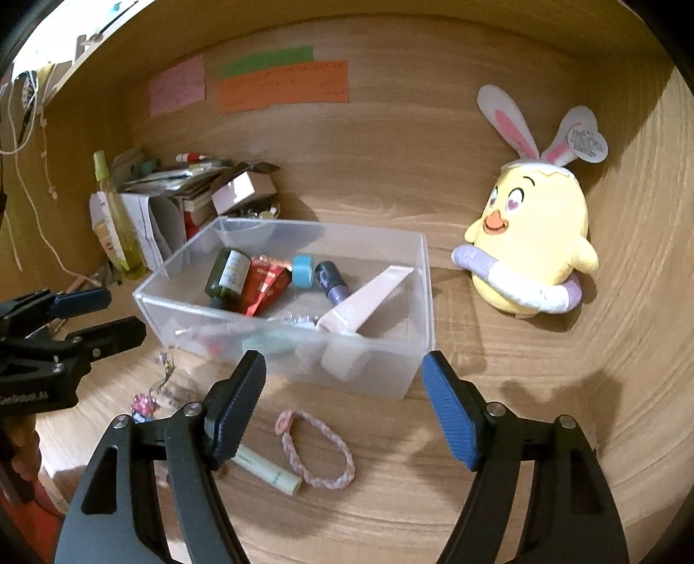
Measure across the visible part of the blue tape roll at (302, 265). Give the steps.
Physical size: about 3.7 cm
Opposite edges: (302, 255), (302, 287)
Size in pixels = 287 - 255 = 32 px
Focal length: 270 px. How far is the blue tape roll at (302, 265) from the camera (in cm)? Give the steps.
Distance from the camera = focal length * physical size / size in pixels = 270 * 3.7 / 32 = 31.2 cm
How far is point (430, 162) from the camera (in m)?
0.32
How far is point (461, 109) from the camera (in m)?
0.26
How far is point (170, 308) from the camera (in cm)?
19.1
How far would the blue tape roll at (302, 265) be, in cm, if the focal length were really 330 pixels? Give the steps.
Distance from the camera = focal length * physical size / size in pixels = 330 * 3.7 / 32 = 38.2 cm
